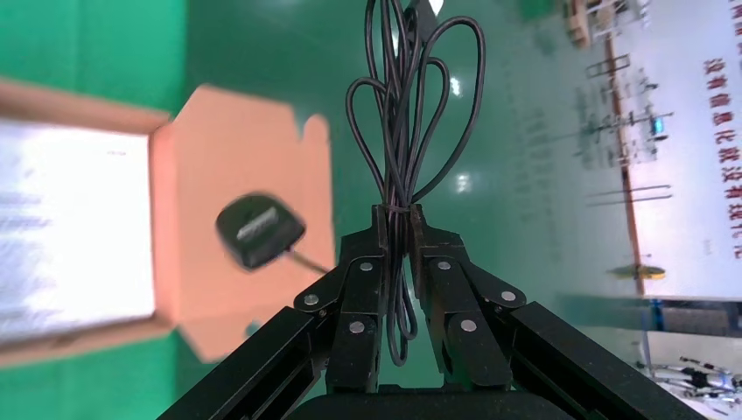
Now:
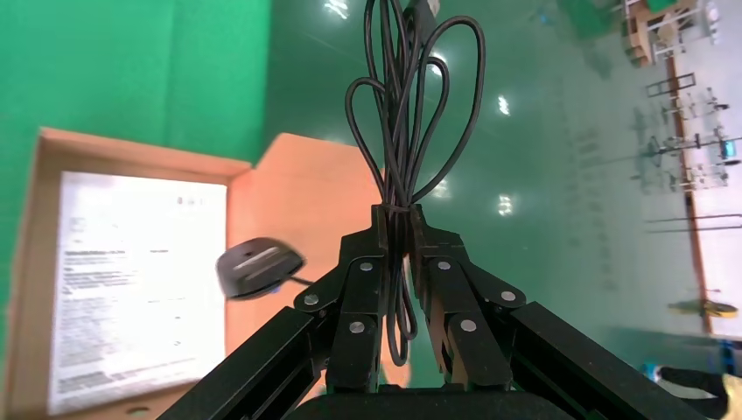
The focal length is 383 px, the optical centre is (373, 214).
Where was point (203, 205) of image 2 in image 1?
[123, 156]
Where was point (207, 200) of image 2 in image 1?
[127, 152]
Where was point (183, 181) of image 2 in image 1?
[101, 134]
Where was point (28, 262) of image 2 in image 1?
out of view
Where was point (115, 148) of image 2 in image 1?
[22, 95]
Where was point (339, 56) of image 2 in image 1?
[265, 21]
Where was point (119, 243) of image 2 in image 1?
[34, 190]
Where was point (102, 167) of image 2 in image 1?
[11, 116]
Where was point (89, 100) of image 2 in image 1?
out of view
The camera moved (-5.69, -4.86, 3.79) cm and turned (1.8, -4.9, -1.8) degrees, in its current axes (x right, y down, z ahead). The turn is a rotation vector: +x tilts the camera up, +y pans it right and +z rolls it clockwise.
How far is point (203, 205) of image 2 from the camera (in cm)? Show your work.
Match in image 1: (123, 156)
Lens distortion: small
Without the rotation = (123, 156) rotated by (-1.8, 4.9, 1.8) degrees = (170, 164)
Parallax in y = 164 - 205 = -41 px
Pixels from centre = 164 - 214 = -50 px
Depth = (focal length · move down - pixels from centre · move ahead) / parallax = (383 · (-4.86) - (-50) · 3.79) / (-41) = (-1861.38 - (-189.5)) / (-41) = -1671.88 / (-41) = 40.8 cm
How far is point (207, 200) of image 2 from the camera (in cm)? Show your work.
Match in image 1: (127, 152)
Lens distortion: small
Without the rotation = (127, 152) rotated by (-1.8, 4.9, 1.8) degrees = (174, 160)
Parallax in y = 160 - 200 = -40 px
Pixels from centre = 160 - 214 = -54 px
Depth = (focal length · move down - pixels from centre · move ahead) / parallax = (383 · (-4.86) - (-54) · 3.79) / (-40) = (-1861.38 - (-204.66)) / (-40) = -1656.72 / (-40) = 41.4 cm
